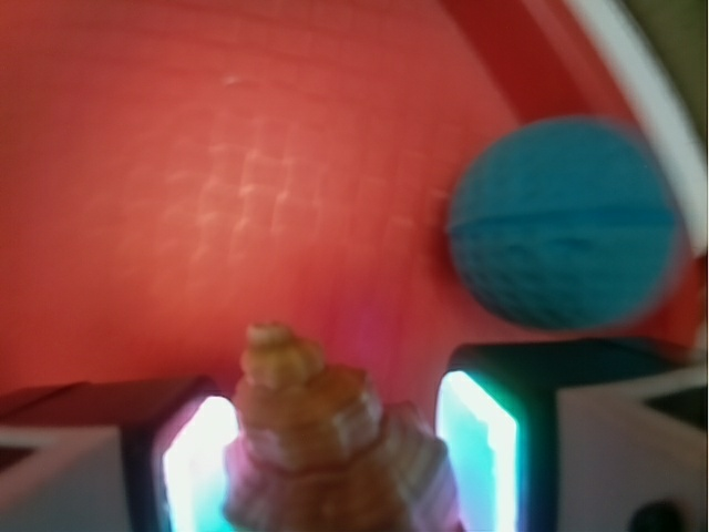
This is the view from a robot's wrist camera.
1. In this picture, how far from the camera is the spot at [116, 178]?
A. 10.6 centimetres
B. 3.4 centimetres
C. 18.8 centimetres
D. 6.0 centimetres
A
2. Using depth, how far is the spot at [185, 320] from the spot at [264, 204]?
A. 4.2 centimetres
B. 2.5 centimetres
A
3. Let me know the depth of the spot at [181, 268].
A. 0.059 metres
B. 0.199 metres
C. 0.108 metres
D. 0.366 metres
C
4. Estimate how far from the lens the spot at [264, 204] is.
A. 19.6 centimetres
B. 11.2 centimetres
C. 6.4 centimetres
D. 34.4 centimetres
B
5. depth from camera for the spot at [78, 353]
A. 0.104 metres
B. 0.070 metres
A
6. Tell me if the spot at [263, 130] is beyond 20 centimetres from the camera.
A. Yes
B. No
B
